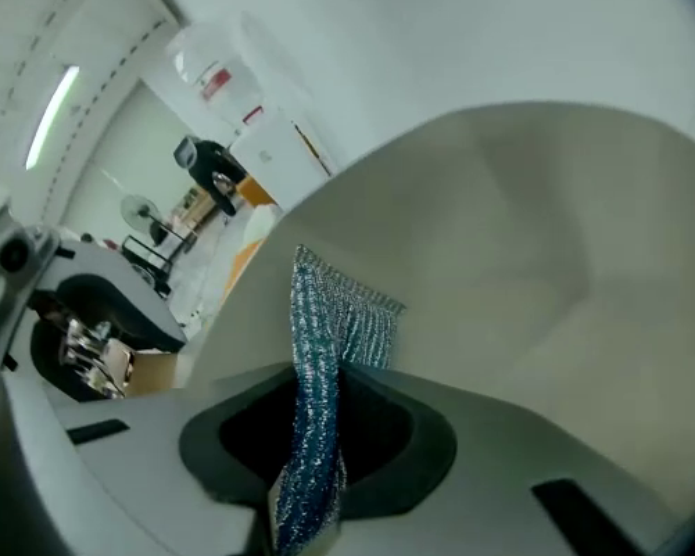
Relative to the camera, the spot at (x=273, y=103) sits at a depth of 711 millimetres.
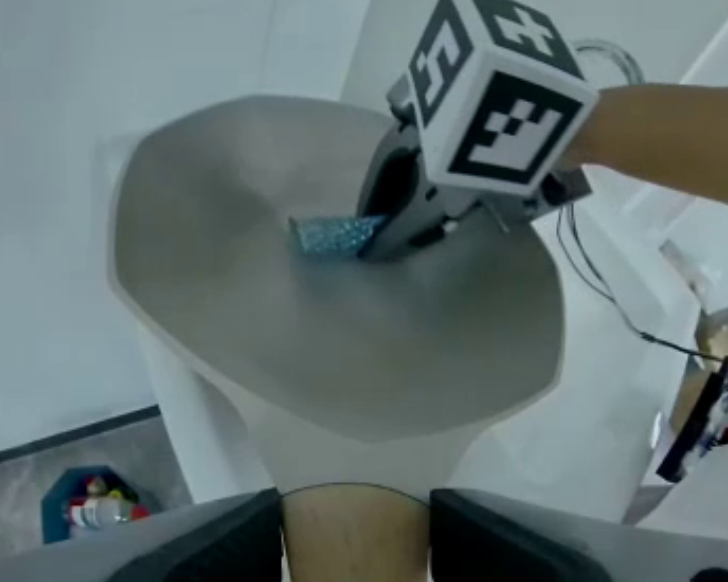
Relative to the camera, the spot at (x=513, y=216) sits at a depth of 191 millimetres.
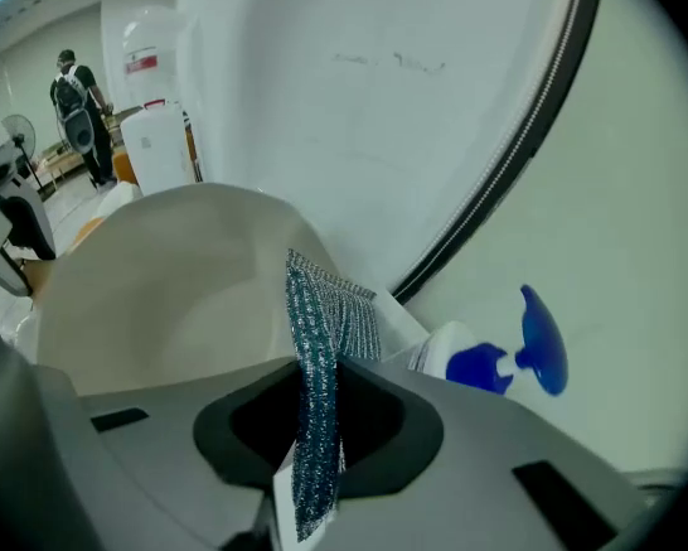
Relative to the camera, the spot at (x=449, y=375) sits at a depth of 91 millimetres.
